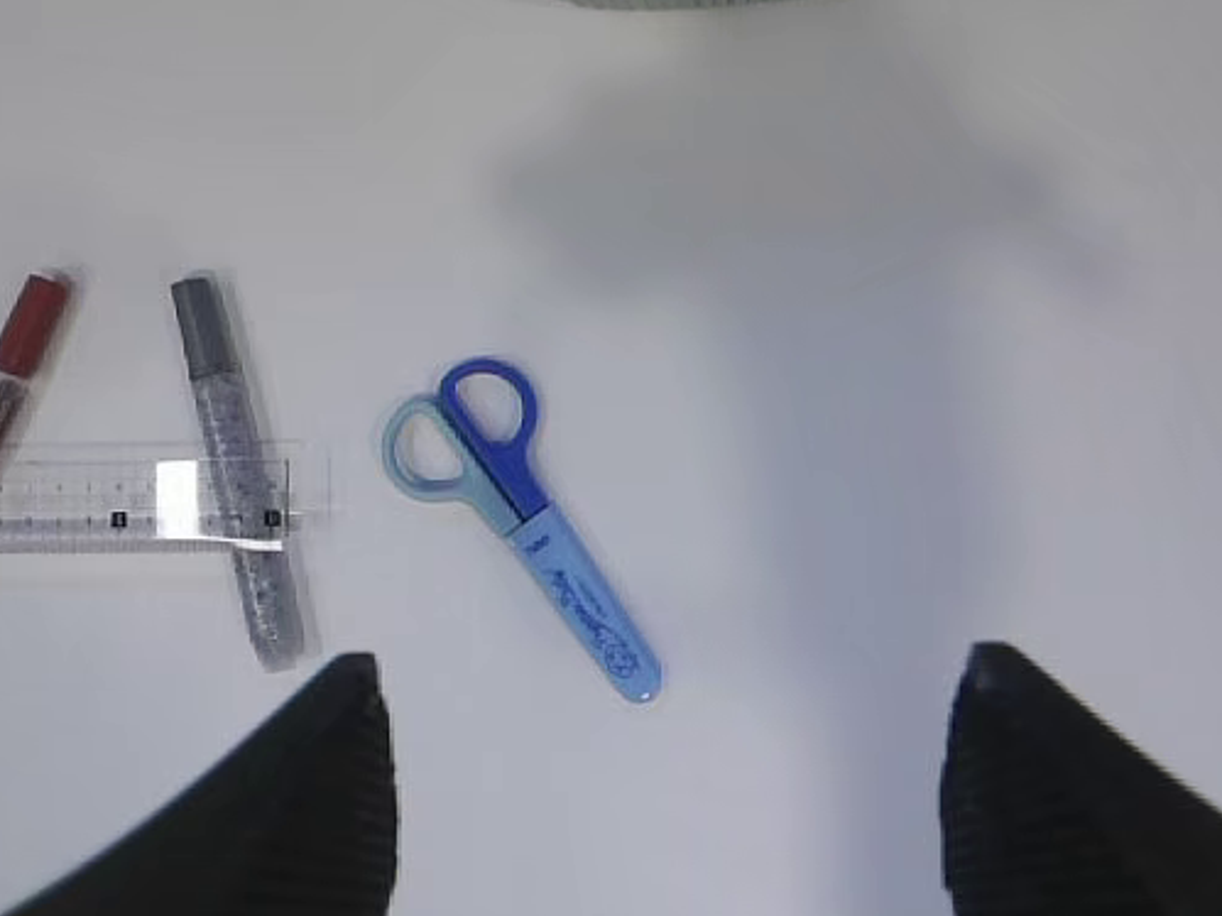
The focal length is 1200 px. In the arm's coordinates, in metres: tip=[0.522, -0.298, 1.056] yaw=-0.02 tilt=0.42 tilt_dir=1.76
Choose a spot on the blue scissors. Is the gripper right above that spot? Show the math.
Blue scissors: pixel (530, 522)
Spot straight below the gripper: (724, 494)
Offset right in the picture ~ -0.062 m
Offset up in the picture ~ -0.009 m
Picture right, in the arm's axes = (cos(yaw), sin(yaw)) = (cos(-0.02), sin(-0.02)) = (1.000, -0.020)
Picture up, in the arm's axes = (-sin(yaw), cos(yaw)) = (0.020, 1.000)
Move = offset right * picture right + offset up * picture up = -0.062 * (1.000, -0.020) + (-0.009) * (0.020, 1.000) = (-0.062, -0.008) m
New position = tip + move = (0.522, -0.298) + (-0.062, -0.008) = (0.460, -0.306) m
Distance to move = sqrt((-0.062)**2 + (-0.008)**2) = 0.063 m
Lined up (within 0.02 m)? 0.063 >= 0.02, so no
